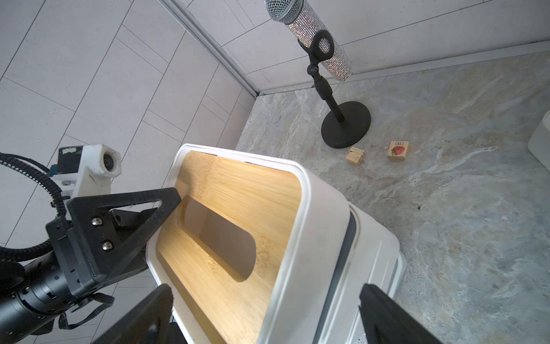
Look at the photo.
the spot at pixel [83, 76] depth (centimetres): 49.9
the spot at pixel [437, 249] observed depth (centimetres): 30.2
the spot at pixel [413, 201] camera distance (centimetres): 34.2
the spot at pixel [149, 328] or the spot at pixel [304, 302] in front: spot at pixel [149, 328]
lens-to-spot at pixel [472, 230] distance (centimetres): 28.5
